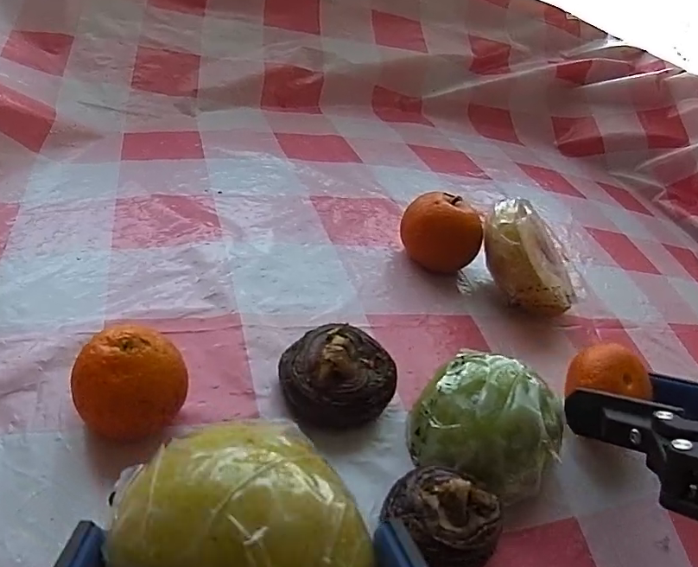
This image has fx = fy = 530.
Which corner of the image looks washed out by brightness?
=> The top right corner is washed out to white.
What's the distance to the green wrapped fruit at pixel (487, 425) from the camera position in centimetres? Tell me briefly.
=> 16.9 cm or so.
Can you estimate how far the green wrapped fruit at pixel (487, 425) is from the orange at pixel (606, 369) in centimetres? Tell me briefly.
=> Just about 7.0 cm.
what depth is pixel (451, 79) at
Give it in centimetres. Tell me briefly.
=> The depth is 54.3 cm.
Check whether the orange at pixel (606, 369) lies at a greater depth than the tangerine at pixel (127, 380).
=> yes
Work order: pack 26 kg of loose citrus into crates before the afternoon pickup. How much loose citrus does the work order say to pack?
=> The work order says to pack 26 kg of loose citrus.
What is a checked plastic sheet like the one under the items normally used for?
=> Covering and protecting a table
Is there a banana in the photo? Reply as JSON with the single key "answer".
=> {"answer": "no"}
